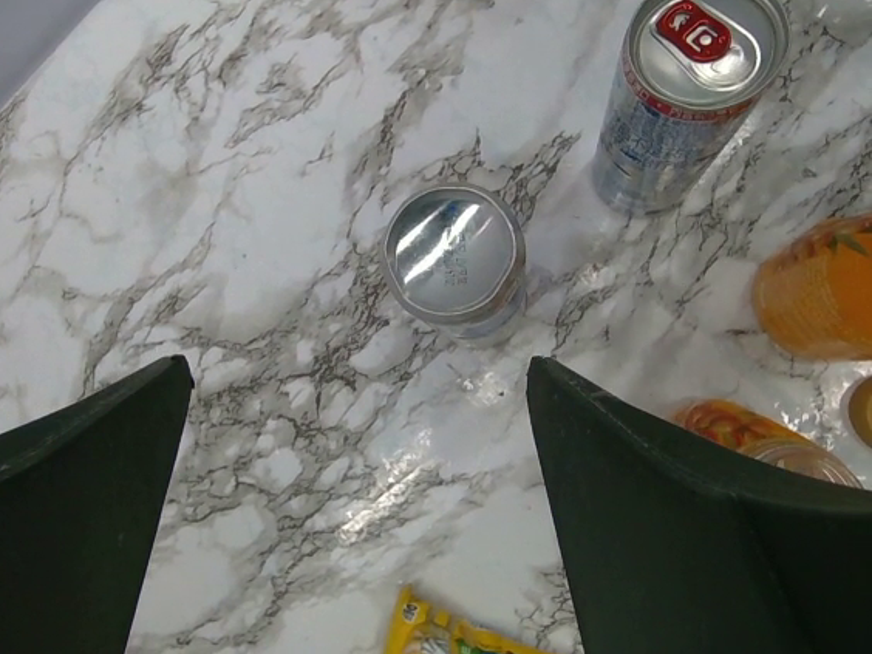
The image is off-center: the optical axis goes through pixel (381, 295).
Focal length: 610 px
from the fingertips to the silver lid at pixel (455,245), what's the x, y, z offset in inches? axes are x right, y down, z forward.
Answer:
(1.3, -1.4, 2.5)
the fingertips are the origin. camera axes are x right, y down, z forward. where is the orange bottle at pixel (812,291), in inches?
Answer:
(7.3, -0.8, 3.9)
